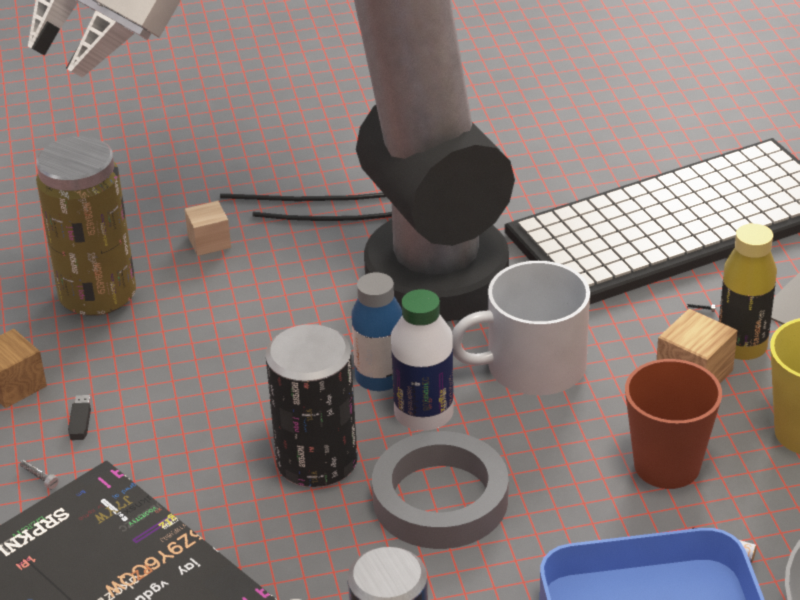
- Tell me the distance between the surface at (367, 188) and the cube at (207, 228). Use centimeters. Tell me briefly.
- That's roughly 18 cm.
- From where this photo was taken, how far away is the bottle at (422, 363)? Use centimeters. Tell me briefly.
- 148 cm or so.
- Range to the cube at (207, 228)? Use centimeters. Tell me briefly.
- The camera is 171 cm from the cube at (207, 228).
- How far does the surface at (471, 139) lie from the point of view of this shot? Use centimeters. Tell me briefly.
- Approximately 155 cm.
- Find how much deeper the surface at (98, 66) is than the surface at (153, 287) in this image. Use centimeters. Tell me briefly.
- 30 cm more distance.
